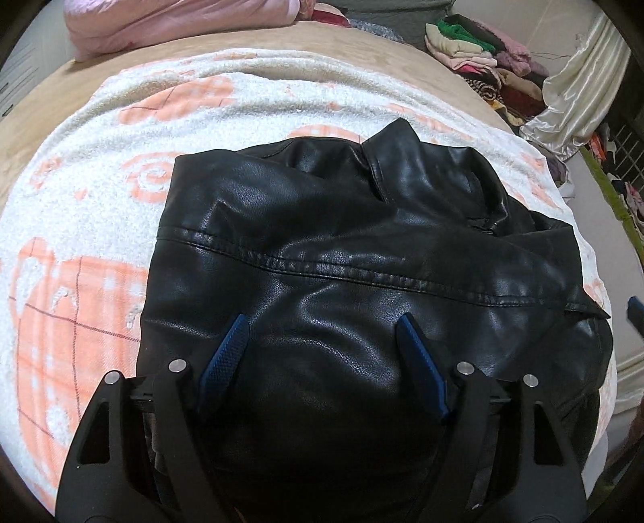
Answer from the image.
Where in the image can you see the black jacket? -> <362, 282>
